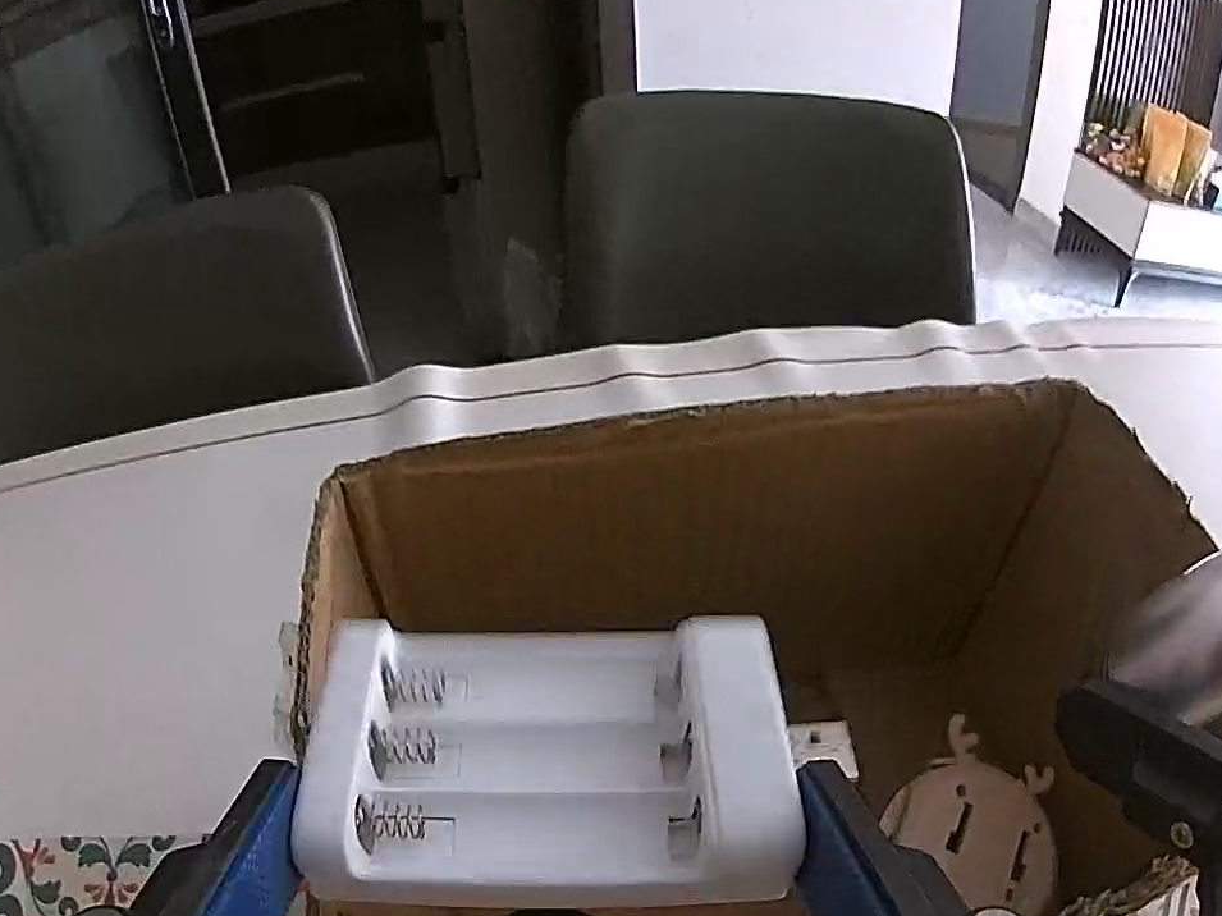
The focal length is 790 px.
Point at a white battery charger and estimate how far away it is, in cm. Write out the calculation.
Position in the image: (474, 770)
Edges: (304, 766), (791, 761)
Size in pixels = √((791 − 304)² + (766 − 761)²) = 487 px
Real size ≈ 7.4 cm
Distance = focal length × real size ÷ size in pixels = 790 × 7.4 ÷ 487 = 12.0 cm
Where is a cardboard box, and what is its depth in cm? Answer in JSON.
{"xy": [936, 550], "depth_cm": 25.7}
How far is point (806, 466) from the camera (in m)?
0.218
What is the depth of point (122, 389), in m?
0.519
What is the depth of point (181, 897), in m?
0.081
